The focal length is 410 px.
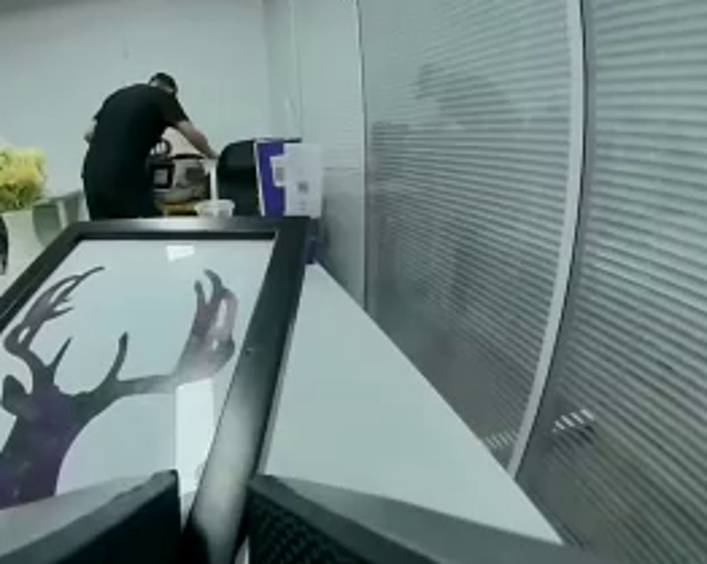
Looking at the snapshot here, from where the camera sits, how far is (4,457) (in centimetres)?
9.6

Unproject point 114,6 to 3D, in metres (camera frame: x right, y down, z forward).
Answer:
(-2.260, -2.947, 3.259)

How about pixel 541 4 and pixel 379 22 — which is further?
pixel 379 22

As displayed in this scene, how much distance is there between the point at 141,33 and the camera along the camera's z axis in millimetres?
3453

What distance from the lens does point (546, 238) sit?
960mm

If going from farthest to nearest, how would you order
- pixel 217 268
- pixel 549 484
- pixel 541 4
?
1. pixel 549 484
2. pixel 541 4
3. pixel 217 268

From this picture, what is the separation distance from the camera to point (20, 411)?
0.368 ft

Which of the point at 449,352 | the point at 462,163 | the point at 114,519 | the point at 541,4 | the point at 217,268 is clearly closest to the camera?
the point at 114,519

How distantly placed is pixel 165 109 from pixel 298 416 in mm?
2142

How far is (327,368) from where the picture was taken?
0.524 meters

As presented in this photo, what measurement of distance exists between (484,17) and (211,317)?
3.829ft

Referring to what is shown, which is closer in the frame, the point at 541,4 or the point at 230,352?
the point at 230,352

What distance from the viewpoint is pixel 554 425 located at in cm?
96.4

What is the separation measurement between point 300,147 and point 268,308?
2.546ft

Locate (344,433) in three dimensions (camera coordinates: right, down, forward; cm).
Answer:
(-0.5, 15.1, 40.4)

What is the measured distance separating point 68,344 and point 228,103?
14.501 ft

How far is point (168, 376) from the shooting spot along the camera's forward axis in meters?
0.136

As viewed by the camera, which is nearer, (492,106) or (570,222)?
(570,222)

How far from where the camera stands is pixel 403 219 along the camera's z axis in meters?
1.651

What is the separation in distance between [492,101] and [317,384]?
90.9cm

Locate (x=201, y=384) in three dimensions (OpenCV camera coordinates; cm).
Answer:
(-5.3, 3.7, 13.6)

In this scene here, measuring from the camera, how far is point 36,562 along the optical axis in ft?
0.153

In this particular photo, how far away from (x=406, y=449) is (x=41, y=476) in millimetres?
335
